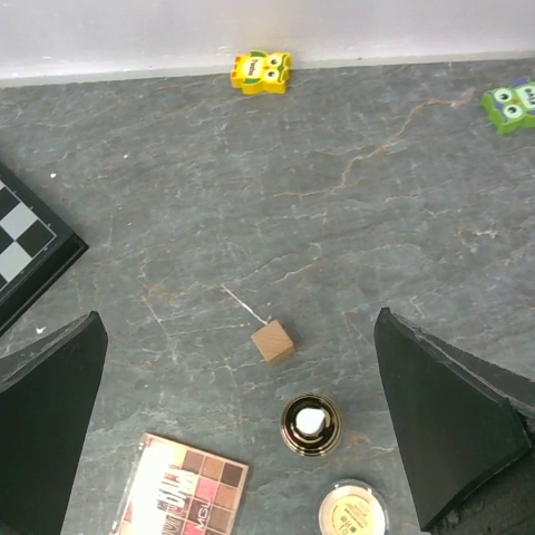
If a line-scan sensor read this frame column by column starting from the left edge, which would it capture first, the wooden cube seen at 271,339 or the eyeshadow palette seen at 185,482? the eyeshadow palette
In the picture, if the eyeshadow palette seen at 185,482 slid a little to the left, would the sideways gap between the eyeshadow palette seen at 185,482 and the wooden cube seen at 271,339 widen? yes
